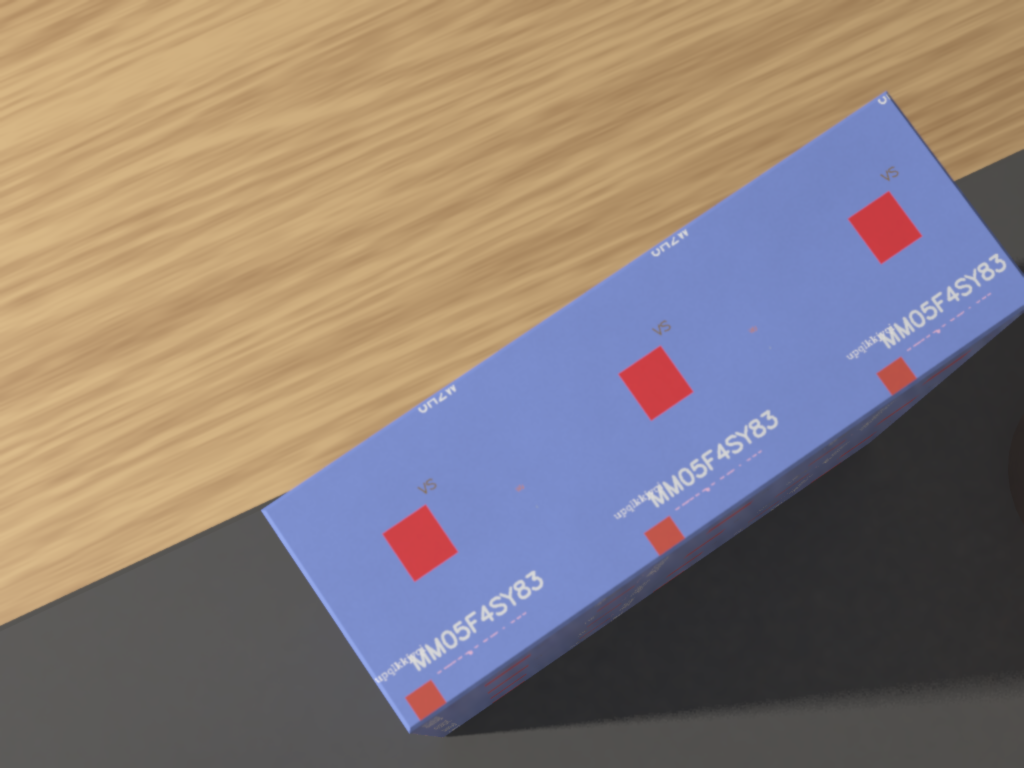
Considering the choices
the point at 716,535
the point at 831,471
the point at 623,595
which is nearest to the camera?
the point at 623,595

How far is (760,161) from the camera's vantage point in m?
1.509

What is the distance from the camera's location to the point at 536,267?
1.495 m

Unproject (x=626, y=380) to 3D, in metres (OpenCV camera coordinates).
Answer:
(0.023, -0.001, 0.413)

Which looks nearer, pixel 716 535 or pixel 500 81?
pixel 716 535

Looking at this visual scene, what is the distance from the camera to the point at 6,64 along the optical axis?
152.2cm

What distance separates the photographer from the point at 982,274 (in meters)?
0.417

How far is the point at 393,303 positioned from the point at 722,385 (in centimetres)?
108.6

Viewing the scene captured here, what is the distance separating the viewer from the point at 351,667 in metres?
0.605

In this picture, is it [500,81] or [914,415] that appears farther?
[500,81]

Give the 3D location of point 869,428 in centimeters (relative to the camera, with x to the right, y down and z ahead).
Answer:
(8.6, 1.1, 48.8)

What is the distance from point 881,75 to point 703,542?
110.1 cm

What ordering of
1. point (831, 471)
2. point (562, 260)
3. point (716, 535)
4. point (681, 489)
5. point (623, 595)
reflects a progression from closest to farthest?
point (681, 489), point (623, 595), point (716, 535), point (831, 471), point (562, 260)

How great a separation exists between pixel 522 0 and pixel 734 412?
3.800ft

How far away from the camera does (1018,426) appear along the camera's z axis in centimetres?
61.5

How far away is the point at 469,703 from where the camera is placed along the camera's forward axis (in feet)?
1.538

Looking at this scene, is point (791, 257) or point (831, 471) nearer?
point (791, 257)

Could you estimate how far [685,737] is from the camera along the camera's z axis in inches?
23.67

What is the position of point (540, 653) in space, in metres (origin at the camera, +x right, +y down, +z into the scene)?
(0.007, 0.062, 0.464)

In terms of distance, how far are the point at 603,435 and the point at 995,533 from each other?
24.1cm

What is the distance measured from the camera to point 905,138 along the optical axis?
42.2cm

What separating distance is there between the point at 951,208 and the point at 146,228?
114.2 cm

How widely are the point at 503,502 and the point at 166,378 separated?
1.100 metres
